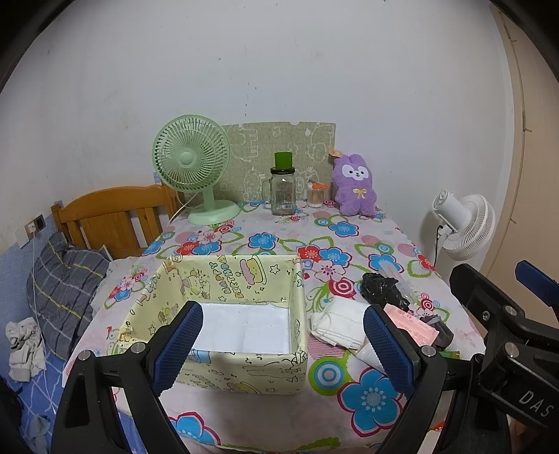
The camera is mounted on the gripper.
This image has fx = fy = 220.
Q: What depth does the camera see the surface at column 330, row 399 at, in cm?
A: Approximately 20.0 centimeters
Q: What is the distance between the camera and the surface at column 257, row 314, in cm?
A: Approximately 31.3 centimeters
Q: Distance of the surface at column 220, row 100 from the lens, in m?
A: Approximately 0.589 meters
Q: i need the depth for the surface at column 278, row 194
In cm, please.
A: Approximately 62.2 centimeters
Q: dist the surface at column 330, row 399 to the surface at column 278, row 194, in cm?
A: Approximately 53.9 centimeters
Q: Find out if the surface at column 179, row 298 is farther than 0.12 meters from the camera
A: Yep
